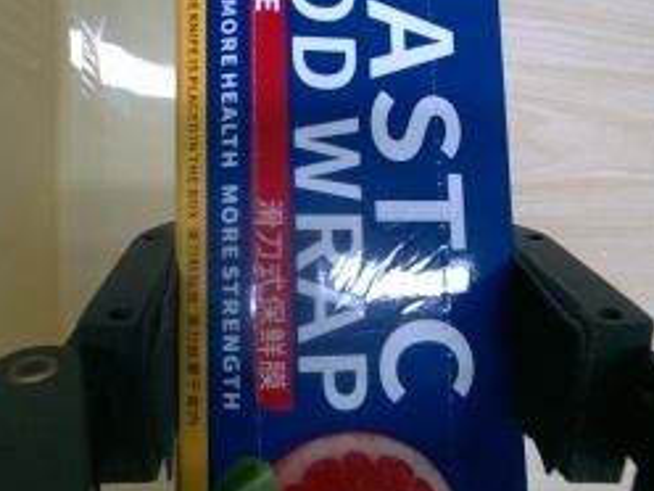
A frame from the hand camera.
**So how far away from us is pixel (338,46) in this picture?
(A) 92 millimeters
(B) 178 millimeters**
A

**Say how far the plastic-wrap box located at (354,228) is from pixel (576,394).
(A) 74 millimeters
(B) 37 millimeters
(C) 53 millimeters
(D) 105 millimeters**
B

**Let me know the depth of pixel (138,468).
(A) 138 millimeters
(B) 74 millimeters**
B

